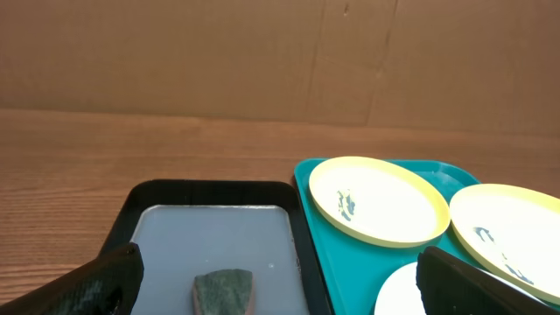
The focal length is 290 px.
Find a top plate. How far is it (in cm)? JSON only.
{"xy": [378, 201], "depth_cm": 39.8}
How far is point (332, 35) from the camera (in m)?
0.55
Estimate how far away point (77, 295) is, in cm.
6.5
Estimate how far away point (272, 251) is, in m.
0.30
